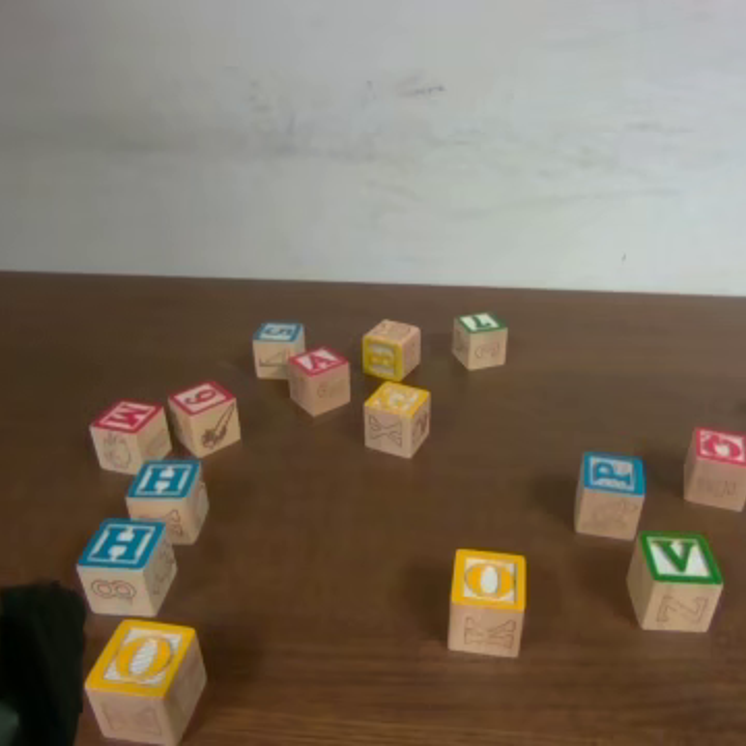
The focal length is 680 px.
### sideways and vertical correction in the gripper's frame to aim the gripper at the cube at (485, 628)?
It's 0.030 metres to the right and 0.148 metres down in the gripper's frame.

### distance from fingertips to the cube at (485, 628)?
It's 0.203 metres.

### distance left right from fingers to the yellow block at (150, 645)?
Approximately 0.101 metres to the left.

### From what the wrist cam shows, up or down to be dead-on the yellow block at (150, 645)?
Down.

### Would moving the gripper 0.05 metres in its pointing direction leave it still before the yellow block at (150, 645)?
Yes

